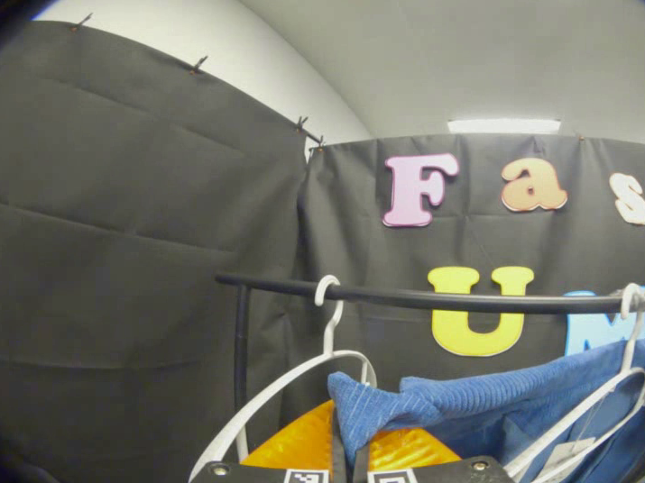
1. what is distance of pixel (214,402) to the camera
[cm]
69.7 centimeters.
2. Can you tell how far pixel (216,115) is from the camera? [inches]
34.9 inches.
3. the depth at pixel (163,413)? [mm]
573 millimeters.
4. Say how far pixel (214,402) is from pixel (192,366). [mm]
156 millimeters.
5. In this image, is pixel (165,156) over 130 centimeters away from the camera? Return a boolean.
False
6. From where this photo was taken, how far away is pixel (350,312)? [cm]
90.7 centimeters.
